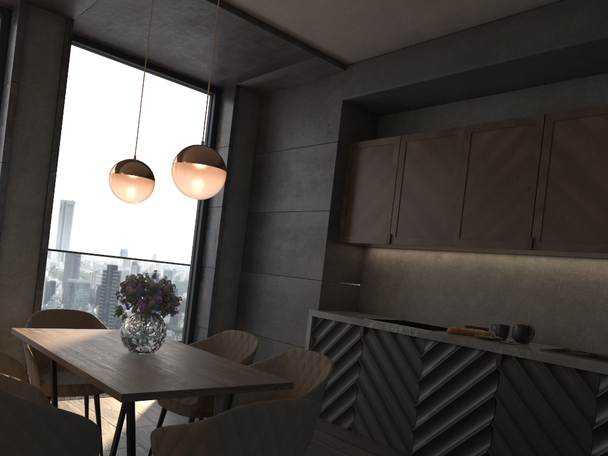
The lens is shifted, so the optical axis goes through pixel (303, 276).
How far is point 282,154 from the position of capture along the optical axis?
16.5 ft

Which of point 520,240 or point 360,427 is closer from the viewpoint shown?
point 520,240

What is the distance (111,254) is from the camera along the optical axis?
15.5ft

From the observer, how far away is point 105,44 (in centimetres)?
451

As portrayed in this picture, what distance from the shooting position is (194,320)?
530 cm

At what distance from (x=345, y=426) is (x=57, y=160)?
3039 mm

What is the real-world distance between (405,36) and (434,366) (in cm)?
239

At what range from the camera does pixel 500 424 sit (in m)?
3.13

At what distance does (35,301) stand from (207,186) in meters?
2.53

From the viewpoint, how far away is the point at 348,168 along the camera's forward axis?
4.54 metres

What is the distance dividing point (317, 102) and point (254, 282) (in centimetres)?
180

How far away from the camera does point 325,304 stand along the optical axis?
452 cm

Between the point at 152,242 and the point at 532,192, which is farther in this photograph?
the point at 152,242

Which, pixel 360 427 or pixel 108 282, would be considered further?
pixel 108 282

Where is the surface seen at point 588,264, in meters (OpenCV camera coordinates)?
(1.83, -0.07, 3.37)

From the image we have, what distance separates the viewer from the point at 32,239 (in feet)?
13.2

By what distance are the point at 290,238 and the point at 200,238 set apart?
39.9 inches

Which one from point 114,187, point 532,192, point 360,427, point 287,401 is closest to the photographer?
point 287,401

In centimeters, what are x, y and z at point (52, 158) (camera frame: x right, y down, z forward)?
(-195, -91, 406)

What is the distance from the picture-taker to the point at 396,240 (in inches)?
161

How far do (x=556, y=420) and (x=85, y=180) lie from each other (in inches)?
158

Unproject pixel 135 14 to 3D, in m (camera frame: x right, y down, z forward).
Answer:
(-1.25, -1.94, 3.88)

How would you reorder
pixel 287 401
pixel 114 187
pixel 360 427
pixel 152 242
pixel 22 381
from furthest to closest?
pixel 152 242 > pixel 360 427 > pixel 114 187 > pixel 22 381 > pixel 287 401
